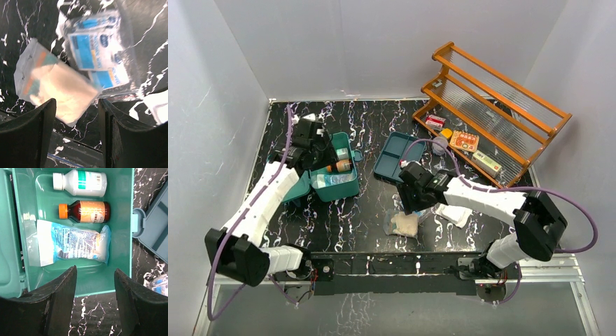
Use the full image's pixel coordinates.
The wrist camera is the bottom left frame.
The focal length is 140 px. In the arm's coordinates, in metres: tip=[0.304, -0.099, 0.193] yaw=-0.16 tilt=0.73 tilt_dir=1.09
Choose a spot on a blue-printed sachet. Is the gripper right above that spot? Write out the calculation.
Blue-printed sachet: at (74, 243)
Going straight down, the gripper lands at: (76, 249)
Error right in the picture ≈ -0.004 m
Error up in the picture ≈ 0.013 m
Picture right, in the arm's axes = (cos(yaw), sin(yaw)) = (cos(-0.16), sin(-0.16)) = (0.987, -0.159)
Picture up, in the arm's axes = (-sin(yaw), cos(yaw)) = (0.159, 0.987)
Move = error right × picture right + error up × picture up = -0.004 × (0.987, -0.159) + 0.013 × (0.159, 0.987) = (-0.002, 0.013) m
New position = tip + move = (0.304, -0.099) + (-0.002, 0.013) = (0.302, -0.086) m
Length of the move = √((-0.002)² + 0.013²) = 0.013 m
Lined up (within 0.02 m)? 0.013 < 0.02, so yes
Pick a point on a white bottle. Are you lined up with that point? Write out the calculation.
White bottle: at (80, 183)
Going straight down, the gripper lands at: (76, 249)
Error right in the picture ≈ 0.005 m
Error up in the picture ≈ 0.126 m
Picture right, in the arm's axes = (cos(yaw), sin(yaw)) = (cos(-0.16), sin(-0.16)) = (0.987, -0.159)
Picture up, in the arm's axes = (-sin(yaw), cos(yaw)) = (0.159, 0.987)
Move = error right × picture right + error up × picture up = 0.005 × (0.987, -0.159) + 0.126 × (0.159, 0.987) = (0.025, 0.124) m
New position = tip + move = (0.304, -0.099) + (0.025, 0.124) = (0.329, 0.025) m
Length of the move = √(0.025² + 0.124²) = 0.126 m
Lined up (within 0.02 m)? 0.126 ≥ 0.02, so no
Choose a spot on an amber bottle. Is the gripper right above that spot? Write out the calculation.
Amber bottle: at (85, 211)
Going straight down, the gripper lands at: (76, 249)
Error right in the picture ≈ 0.014 m
Error up in the picture ≈ 0.076 m
Picture right, in the arm's axes = (cos(yaw), sin(yaw)) = (cos(-0.16), sin(-0.16)) = (0.987, -0.159)
Picture up, in the arm's axes = (-sin(yaw), cos(yaw)) = (0.159, 0.987)
Move = error right × picture right + error up × picture up = 0.014 × (0.987, -0.159) + 0.076 × (0.159, 0.987) = (0.026, 0.073) m
New position = tip + move = (0.304, -0.099) + (0.026, 0.073) = (0.330, -0.026) m
Length of the move = √(0.026² + 0.073²) = 0.077 m
Lined up (within 0.02 m)? 0.077 ≥ 0.02, so no
